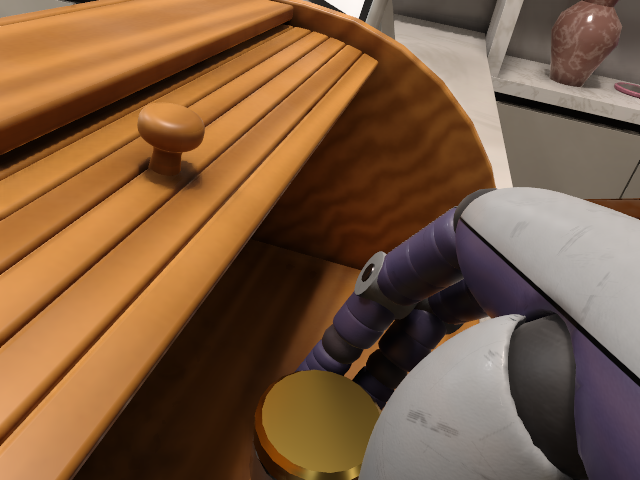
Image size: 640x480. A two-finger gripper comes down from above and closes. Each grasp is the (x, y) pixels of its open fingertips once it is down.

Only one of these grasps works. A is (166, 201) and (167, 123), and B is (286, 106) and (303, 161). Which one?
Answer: A

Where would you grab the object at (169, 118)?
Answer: [[82, 139], [240, 176]]

